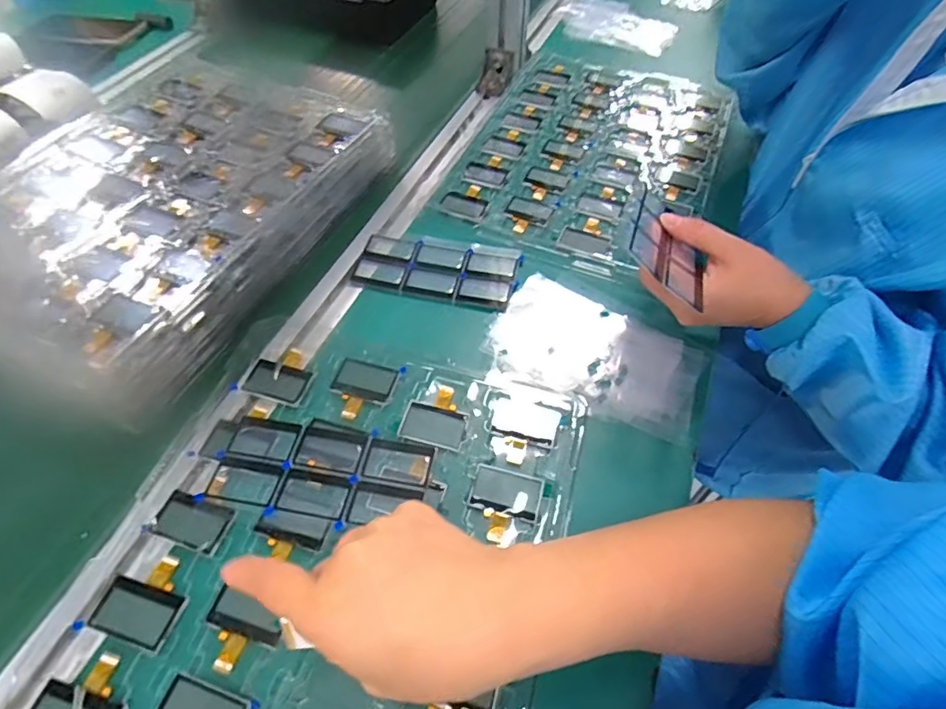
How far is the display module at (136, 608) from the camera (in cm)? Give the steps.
Endpoints: (101, 599), (171, 626)
Actual span ≈ 4.4 cm
Span in pixels = √((171 − 101)² + (626 − 599)²) = 75 px
Focal length ≈ 540 px
Depth = focal length × actual span / span in pixels = 540 × 4.4 / 75 = 31.7 cm
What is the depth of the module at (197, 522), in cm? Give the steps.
Endpoints: (160, 510), (223, 533)
Actual span ≈ 4.3 cm
Span in pixels = √((223 − 160)² + (533 − 510)²) = 67 px
Depth = focal length × actual span / span in pixels = 540 × 4.3 / 67 = 34.7 cm
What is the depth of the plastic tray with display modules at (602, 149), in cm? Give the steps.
Endpoints: (480, 141), (708, 198)
Actual span ≈ 26.1 cm
Span in pixels = √((708 − 480)² + (198 − 141)²) = 235 px
Depth = focal length × actual span / span in pixels = 540 × 26.1 / 235 = 60.0 cm
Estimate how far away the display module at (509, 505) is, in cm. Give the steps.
Endpoints: (513, 471), (494, 544)
Actual span ≈ 5.0 cm
Span in pixels = √((513 − 494)² + (544 − 471)²) = 75 px
Depth = focal length × actual span / span in pixels = 540 × 5.0 / 75 = 36.0 cm
